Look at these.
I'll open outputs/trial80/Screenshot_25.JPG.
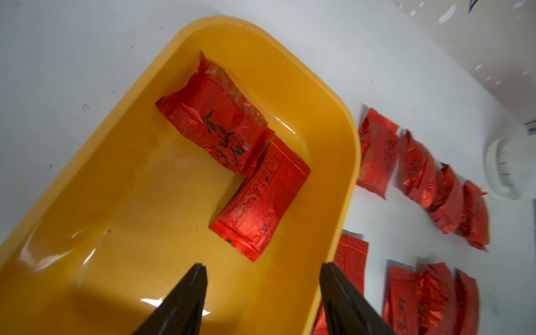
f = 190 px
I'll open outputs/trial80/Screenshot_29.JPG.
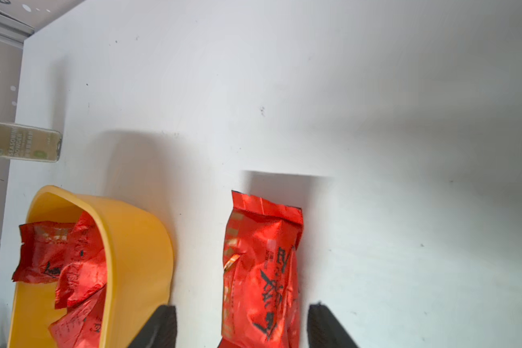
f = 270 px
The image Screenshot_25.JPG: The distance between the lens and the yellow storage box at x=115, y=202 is 14.2 centimeters.
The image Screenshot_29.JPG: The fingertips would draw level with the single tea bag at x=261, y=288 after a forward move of 5.2 centimeters.
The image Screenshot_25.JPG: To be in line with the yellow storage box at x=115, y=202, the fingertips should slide 11.3 centimeters to the left.
